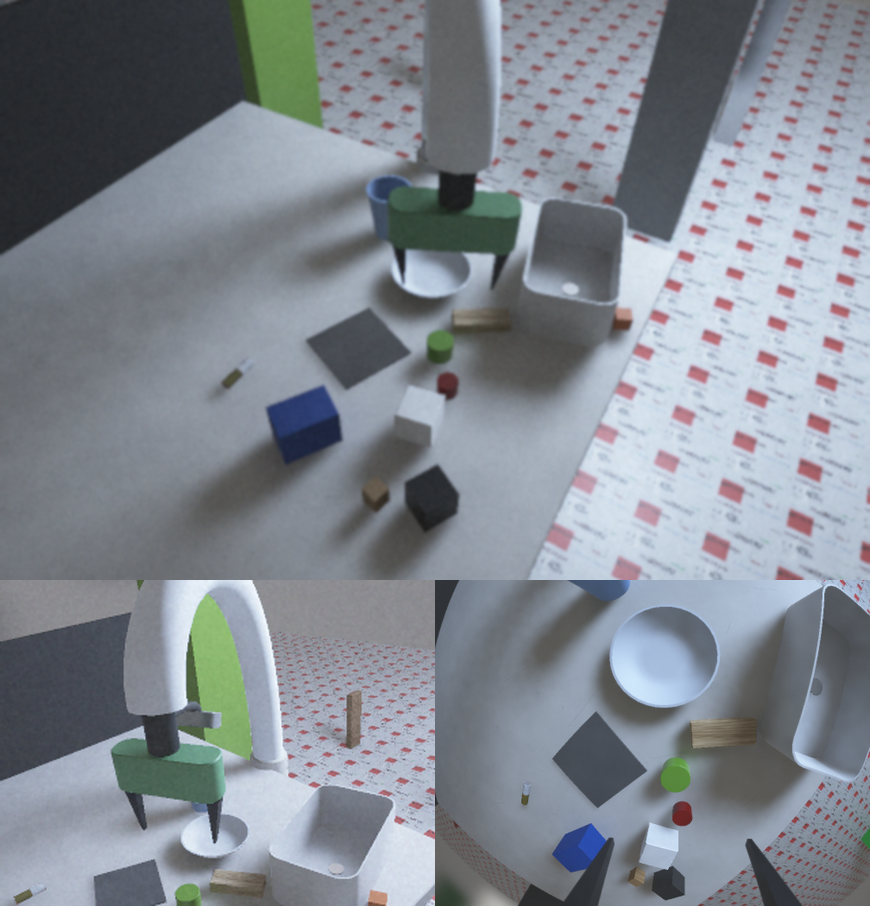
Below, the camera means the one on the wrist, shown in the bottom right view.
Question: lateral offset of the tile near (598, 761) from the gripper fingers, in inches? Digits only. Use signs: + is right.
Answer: -4.5

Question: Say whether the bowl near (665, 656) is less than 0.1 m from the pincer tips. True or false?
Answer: false

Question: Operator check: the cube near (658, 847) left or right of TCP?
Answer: left

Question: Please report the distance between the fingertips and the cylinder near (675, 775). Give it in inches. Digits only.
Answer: 4.4

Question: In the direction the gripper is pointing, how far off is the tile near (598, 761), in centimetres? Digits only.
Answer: 14.1

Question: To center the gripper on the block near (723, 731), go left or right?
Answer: right

